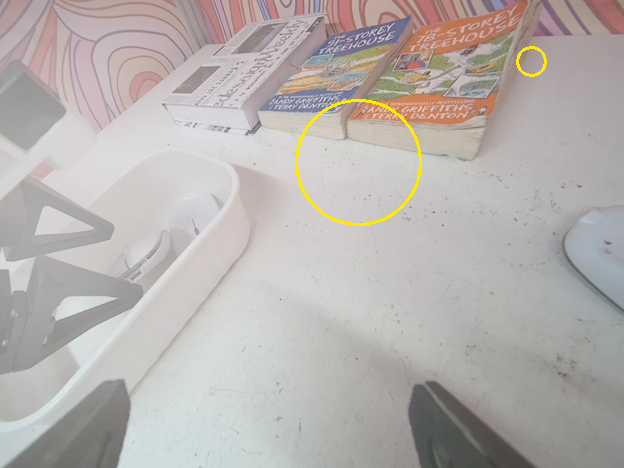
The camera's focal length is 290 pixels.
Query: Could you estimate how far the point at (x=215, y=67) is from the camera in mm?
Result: 488 mm
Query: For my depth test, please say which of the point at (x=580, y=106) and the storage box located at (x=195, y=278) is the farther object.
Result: The point at (x=580, y=106)
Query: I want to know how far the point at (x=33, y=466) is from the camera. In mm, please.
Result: 58 mm
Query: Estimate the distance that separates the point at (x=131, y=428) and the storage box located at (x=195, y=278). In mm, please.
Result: 115 mm
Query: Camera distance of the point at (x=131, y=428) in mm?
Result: 211 mm
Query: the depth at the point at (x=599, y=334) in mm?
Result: 199 mm
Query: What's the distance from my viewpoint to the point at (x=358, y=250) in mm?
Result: 264 mm
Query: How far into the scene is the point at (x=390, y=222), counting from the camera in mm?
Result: 275 mm
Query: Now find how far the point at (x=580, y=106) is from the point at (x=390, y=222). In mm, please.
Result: 207 mm
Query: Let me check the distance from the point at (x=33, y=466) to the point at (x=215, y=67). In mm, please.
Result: 545 mm
